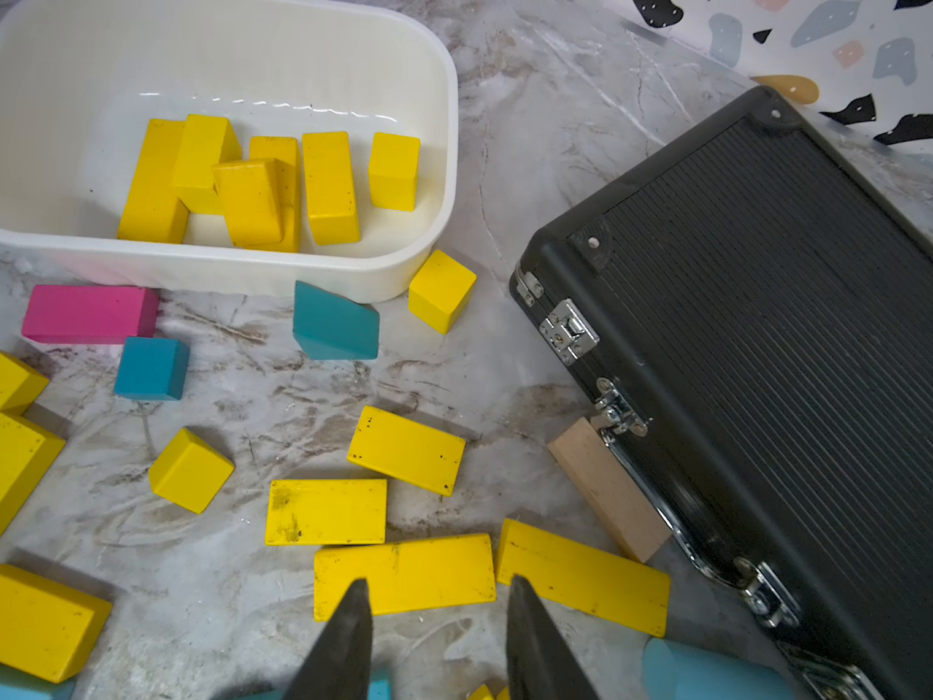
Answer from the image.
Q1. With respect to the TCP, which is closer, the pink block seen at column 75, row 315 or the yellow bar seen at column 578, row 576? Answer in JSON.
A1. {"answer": "yellow bar"}

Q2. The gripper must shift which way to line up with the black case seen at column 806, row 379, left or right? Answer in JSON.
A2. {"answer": "right"}

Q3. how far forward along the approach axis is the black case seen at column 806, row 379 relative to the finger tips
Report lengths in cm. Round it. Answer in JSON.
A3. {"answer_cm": 12}

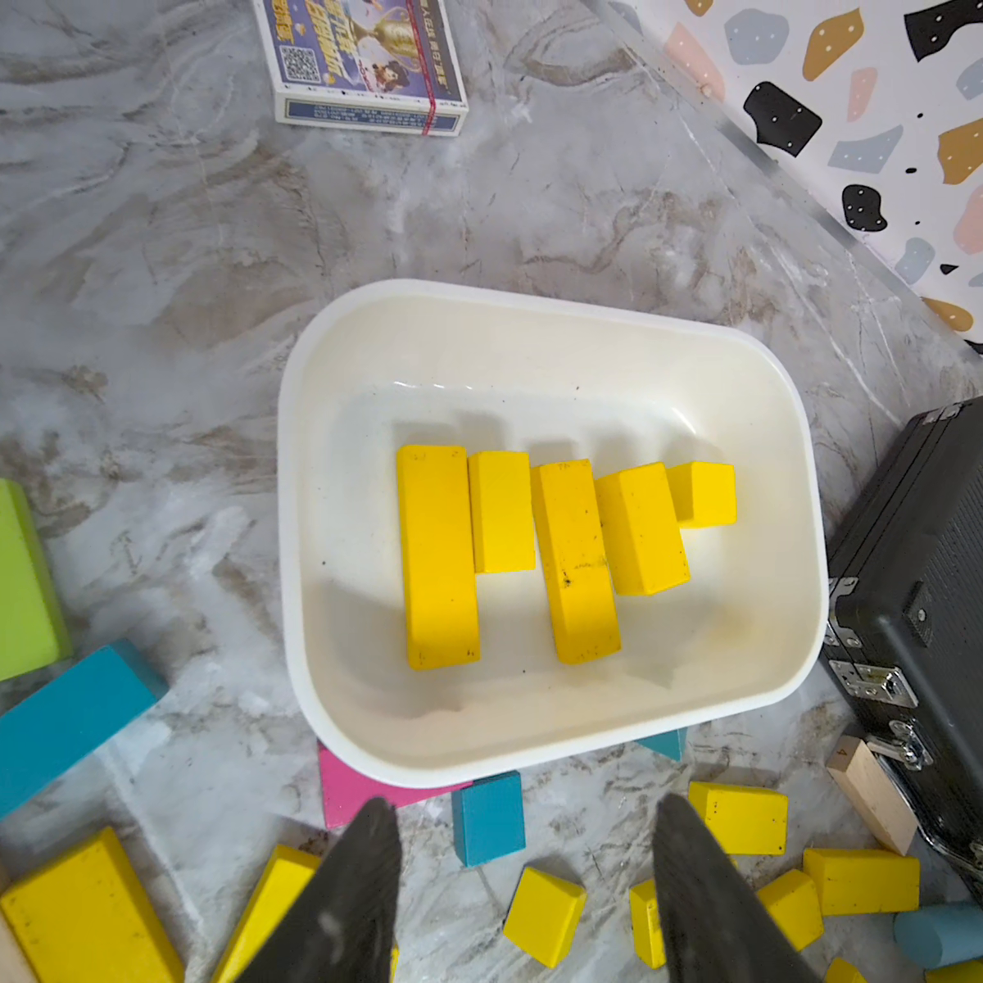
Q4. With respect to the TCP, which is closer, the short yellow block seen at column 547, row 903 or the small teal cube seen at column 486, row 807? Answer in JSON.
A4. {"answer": "small teal cube"}

